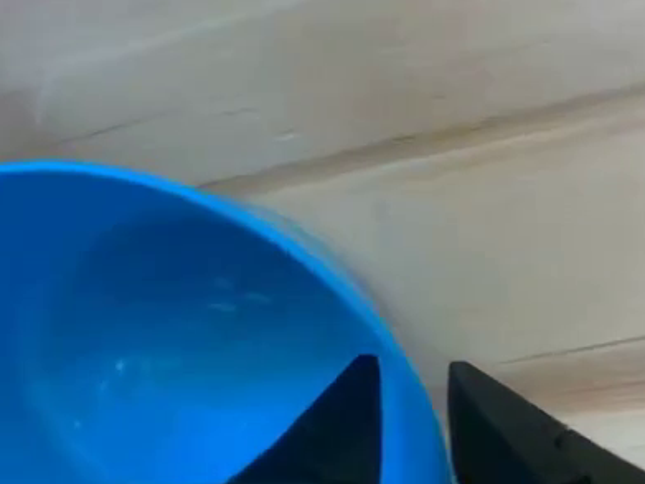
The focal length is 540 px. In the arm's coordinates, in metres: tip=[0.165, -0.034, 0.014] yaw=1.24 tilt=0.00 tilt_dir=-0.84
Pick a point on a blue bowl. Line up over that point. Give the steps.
Blue bowl: at (99, 331)
Spot straight below the gripper: (414, 343)
Error right in the image ≈ -0.075 m
Error up in the image ≈ 0.003 m
Image right, in the arm's axes = (cos(yaw), sin(yaw)) = (cos(1.24), sin(1.24)) = (0.325, 0.946)
Image up, in the arm's axes = (-sin(yaw), cos(yaw)) = (-0.946, 0.325)
Move = error right · image right + error up · image up = -0.075 · (0.325, 0.946) + 0.003 · (-0.946, 0.325) = (-0.027, -0.070) m
New position = tip + move = (0.165, -0.034) + (-0.027, -0.070) = (0.138, -0.104) m
Distance to move = √((-0.027)² + (-0.070)²) = 0.075 m
Lined up before the move (within 0.02 m)? 0.075 ≥ 0.02, so no
